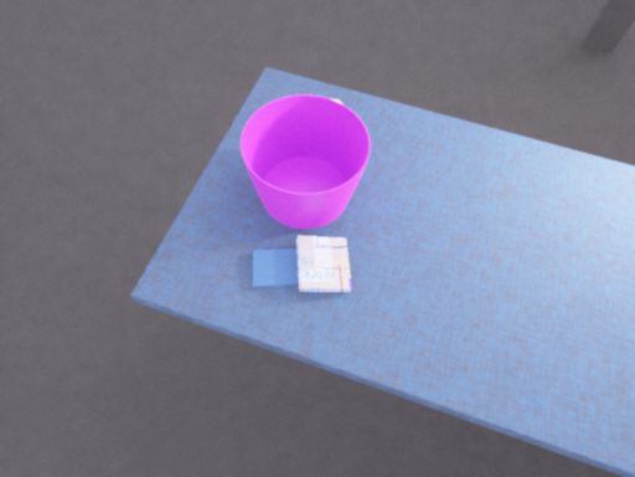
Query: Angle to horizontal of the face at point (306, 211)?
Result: 81°
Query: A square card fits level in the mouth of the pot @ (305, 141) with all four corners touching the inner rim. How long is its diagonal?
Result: 8 inches
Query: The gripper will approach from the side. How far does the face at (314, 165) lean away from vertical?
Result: 90°
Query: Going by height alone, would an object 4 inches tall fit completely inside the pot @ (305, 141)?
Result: Yep
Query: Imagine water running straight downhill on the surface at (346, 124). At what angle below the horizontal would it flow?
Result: 82°
